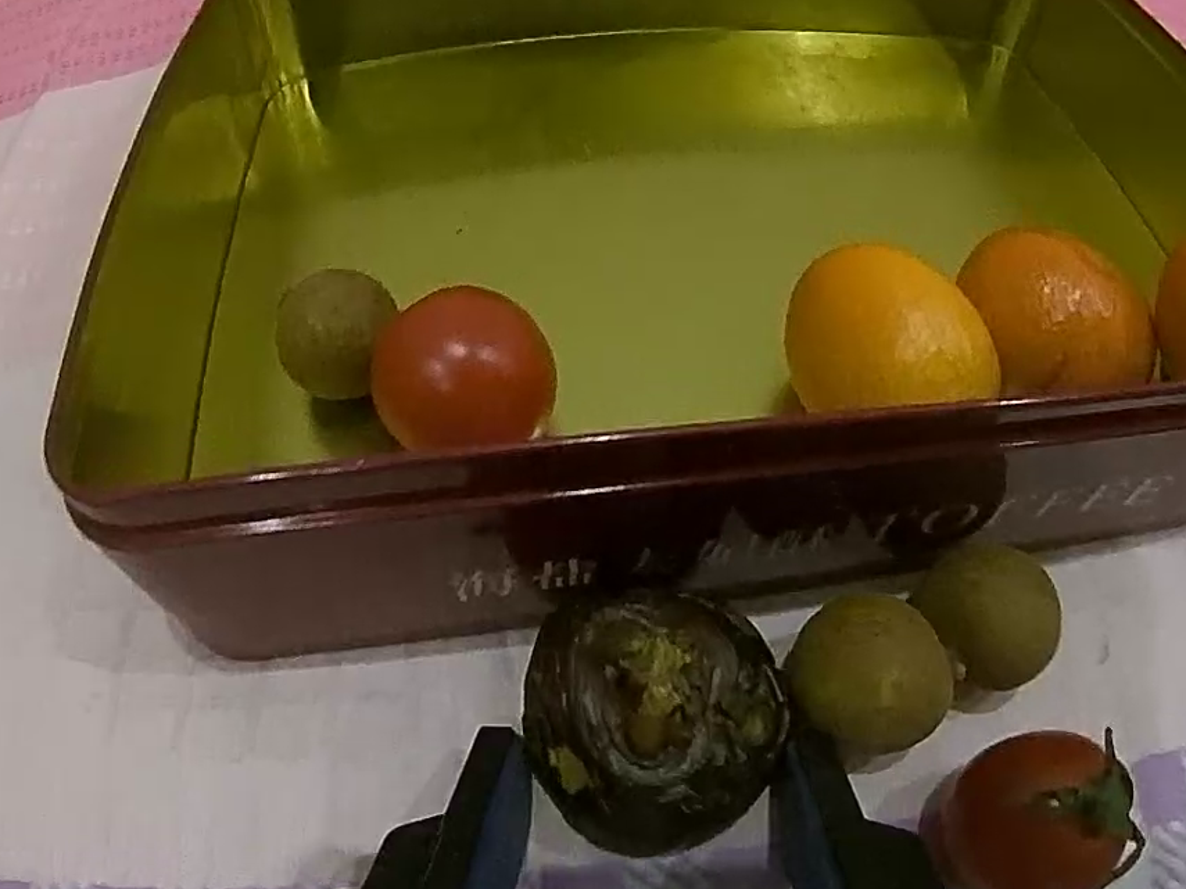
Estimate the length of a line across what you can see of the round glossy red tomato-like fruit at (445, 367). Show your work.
Real size: about 3.0 cm
Opposite edges: (371, 367), (554, 367)
Size in the image = 554 - 371 = 183 px
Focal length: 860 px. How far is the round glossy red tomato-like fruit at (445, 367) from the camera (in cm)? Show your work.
Distance from the camera = focal length * real size / size in the image = 860 * 3.0 / 183 = 14.1 cm
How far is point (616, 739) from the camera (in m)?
0.108
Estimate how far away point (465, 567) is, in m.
0.116
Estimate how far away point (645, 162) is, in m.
0.193
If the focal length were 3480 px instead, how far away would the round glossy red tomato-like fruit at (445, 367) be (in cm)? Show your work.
Distance from the camera = focal length * real size / size in the image = 3480 * 3.0 / 183 = 57.0 cm
